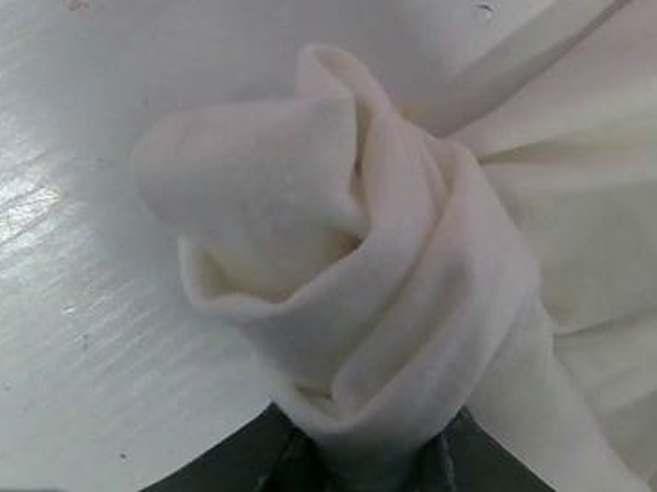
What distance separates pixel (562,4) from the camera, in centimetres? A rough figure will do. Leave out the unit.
13
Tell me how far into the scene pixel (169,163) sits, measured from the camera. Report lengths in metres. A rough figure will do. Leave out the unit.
0.12
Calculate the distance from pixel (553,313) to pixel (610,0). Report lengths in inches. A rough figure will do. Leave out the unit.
3
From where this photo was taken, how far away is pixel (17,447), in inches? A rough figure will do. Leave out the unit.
6
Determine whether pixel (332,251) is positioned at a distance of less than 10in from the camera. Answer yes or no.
yes
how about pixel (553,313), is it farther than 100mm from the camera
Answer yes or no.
yes
